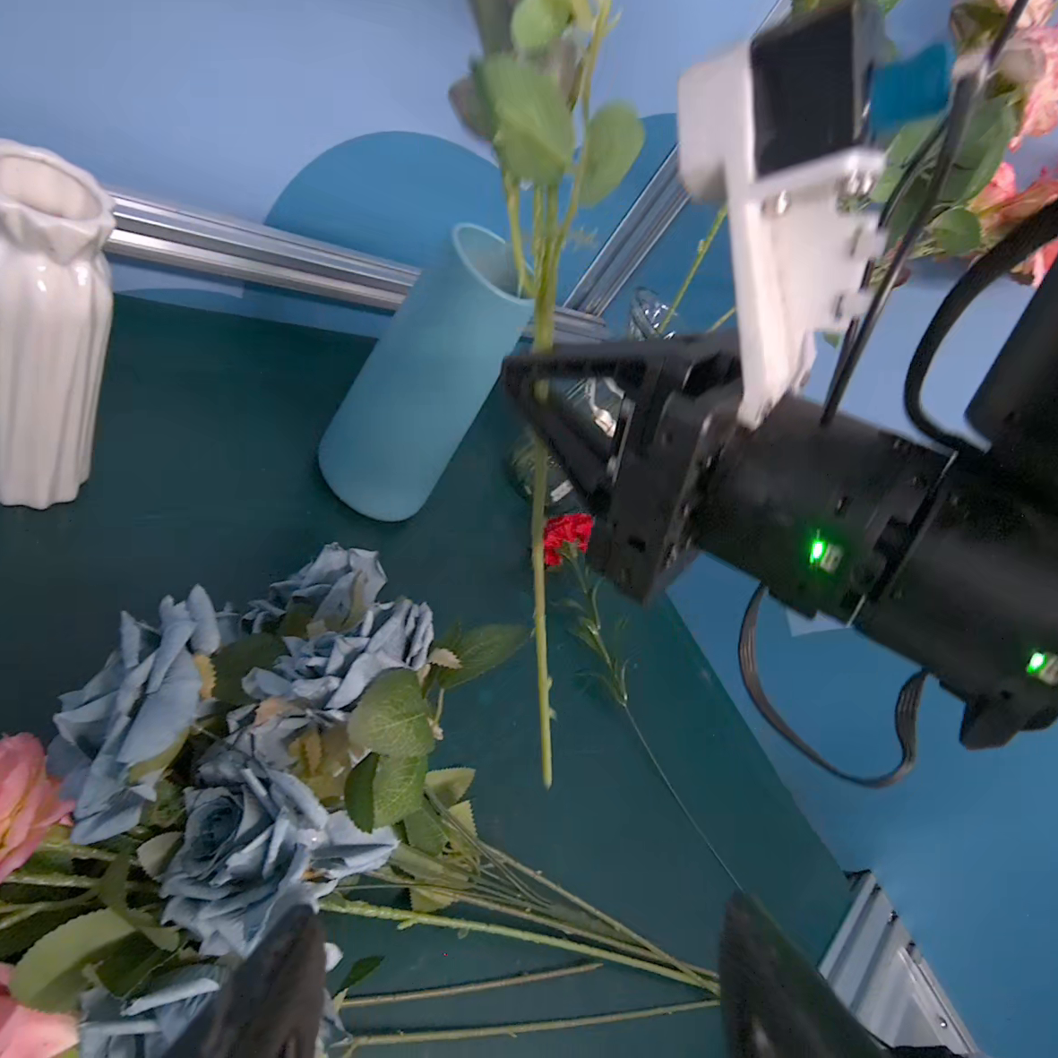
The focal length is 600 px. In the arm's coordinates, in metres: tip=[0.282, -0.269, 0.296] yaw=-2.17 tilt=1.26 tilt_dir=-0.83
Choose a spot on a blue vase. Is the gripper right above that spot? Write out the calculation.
Blue vase: at (418, 382)
Going straight down, the gripper lands at: (169, 1049)
Gap right in the image ≈ 0.016 m
Gap up in the image ≈ 0.336 m
Image right, in the arm's axes = (cos(yaw), sin(yaw)) = (cos(-2.17), sin(-2.17)) = (-0.564, -0.826)
Image up, in the arm's axes = (-sin(yaw), cos(yaw)) = (0.826, -0.564)
Move = gap right × image right + gap up × image up = 0.016 × (-0.564, -0.826) + 0.336 × (0.826, -0.564) = (0.269, -0.203) m
Target = tip + move = (0.282, -0.269) + (0.269, -0.203) = (0.551, -0.472) m
Distance to move = √(0.269² + (-0.203)²) = 0.337 m
Lined up (within 0.02 m)? 0.337 ≥ 0.02, so no
